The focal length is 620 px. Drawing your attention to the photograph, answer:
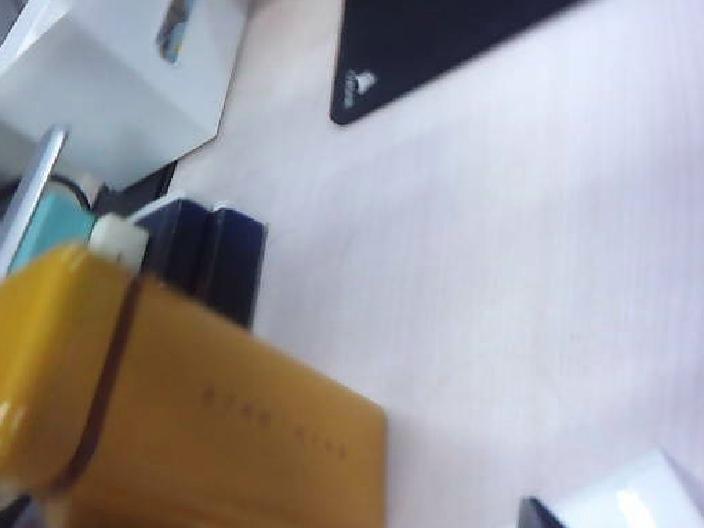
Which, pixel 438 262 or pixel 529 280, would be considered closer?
pixel 529 280

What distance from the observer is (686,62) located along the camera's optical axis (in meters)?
0.231

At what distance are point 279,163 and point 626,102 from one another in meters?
0.199

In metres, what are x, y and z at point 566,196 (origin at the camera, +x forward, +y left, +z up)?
(0.234, -0.079, 0.025)

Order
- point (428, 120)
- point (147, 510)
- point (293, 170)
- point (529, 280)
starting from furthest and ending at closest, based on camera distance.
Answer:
point (293, 170)
point (428, 120)
point (529, 280)
point (147, 510)

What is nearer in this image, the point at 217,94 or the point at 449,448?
the point at 449,448

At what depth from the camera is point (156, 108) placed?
1.377 feet

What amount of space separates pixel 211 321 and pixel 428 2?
0.253 meters

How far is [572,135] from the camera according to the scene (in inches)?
9.69

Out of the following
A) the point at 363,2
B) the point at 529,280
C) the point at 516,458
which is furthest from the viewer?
the point at 363,2

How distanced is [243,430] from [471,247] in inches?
4.73

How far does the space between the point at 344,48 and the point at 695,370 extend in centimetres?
28.0

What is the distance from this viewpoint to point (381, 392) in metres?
0.242

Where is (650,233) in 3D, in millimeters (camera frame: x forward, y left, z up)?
(206, -97, 10)

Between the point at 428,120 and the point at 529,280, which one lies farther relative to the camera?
the point at 428,120

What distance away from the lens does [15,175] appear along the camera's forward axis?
503mm

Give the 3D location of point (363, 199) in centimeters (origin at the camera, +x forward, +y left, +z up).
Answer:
(30.6, -0.6, 3.2)

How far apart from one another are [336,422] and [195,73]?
1.020 feet

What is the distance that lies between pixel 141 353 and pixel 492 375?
0.389 ft

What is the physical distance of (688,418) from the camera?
0.567ft

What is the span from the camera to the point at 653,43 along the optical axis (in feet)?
0.803

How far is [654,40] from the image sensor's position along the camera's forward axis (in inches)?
9.66

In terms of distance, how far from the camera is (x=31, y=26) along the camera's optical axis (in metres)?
0.415
